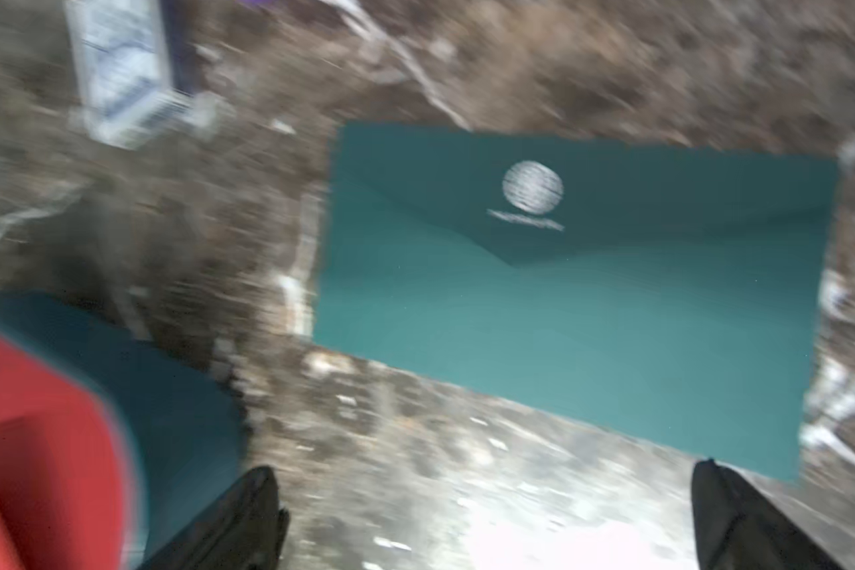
Q1. What's the end-to-end length of the dark green envelope?
A1. ~8.6 in

Q2. What's the distance to the dark green envelope from the camera position?
A2. ~7.1 in

